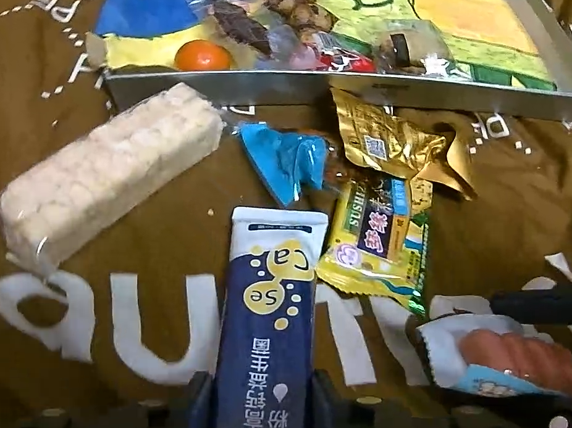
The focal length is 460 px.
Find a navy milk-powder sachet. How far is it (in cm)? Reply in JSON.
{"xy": [267, 339], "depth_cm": 15.8}
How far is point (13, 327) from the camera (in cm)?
14.9
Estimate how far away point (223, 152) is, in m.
0.244
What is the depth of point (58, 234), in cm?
16.9
